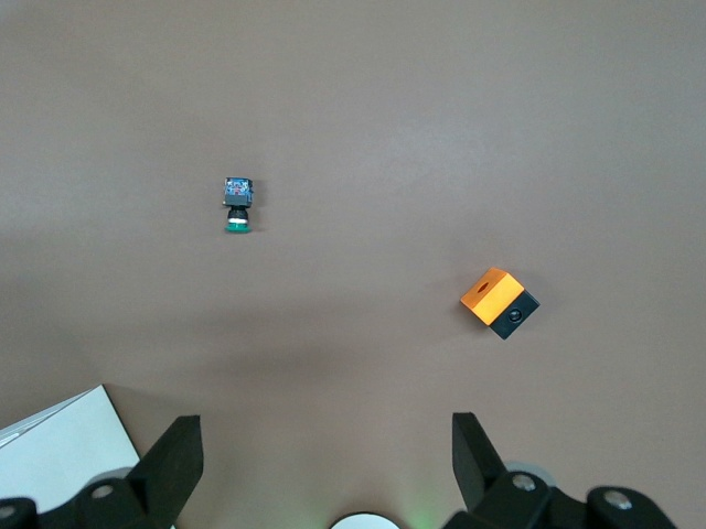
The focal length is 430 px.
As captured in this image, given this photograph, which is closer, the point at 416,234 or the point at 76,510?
the point at 76,510

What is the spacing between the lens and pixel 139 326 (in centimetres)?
67.6

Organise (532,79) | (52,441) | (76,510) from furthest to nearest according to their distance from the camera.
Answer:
(532,79), (52,441), (76,510)

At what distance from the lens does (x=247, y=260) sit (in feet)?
2.172

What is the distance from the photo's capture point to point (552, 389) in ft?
2.230

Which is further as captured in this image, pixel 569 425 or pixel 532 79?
pixel 569 425

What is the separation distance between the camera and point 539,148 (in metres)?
0.636

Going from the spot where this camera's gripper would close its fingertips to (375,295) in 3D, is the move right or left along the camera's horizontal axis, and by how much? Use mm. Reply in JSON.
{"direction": "right", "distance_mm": 42}

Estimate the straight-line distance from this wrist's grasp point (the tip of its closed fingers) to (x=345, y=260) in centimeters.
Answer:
50.1

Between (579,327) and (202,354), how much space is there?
59.9 centimetres

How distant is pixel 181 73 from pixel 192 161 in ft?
0.425

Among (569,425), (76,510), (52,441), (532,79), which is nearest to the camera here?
(76,510)

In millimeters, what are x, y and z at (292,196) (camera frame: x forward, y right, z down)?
(650, -95, -106)

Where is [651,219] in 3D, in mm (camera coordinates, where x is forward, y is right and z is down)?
(645, 451, -71)

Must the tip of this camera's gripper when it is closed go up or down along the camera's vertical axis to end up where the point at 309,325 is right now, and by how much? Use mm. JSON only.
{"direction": "down", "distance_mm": 34}

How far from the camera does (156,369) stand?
684mm

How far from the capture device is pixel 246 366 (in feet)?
2.234

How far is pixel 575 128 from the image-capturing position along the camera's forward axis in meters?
0.631

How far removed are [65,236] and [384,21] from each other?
1.923ft

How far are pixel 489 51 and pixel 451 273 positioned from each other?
1.091ft

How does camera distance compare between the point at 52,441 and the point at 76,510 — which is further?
the point at 52,441

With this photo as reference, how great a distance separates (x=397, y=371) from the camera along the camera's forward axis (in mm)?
680

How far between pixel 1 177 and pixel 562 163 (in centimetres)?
85.5

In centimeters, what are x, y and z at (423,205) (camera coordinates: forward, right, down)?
(64.9, 10.2, -9.2)

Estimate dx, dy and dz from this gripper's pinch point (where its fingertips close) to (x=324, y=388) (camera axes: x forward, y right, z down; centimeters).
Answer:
(52.0, -3.8, 13.6)

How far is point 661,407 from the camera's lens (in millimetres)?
680

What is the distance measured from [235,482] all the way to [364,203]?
50.5 cm
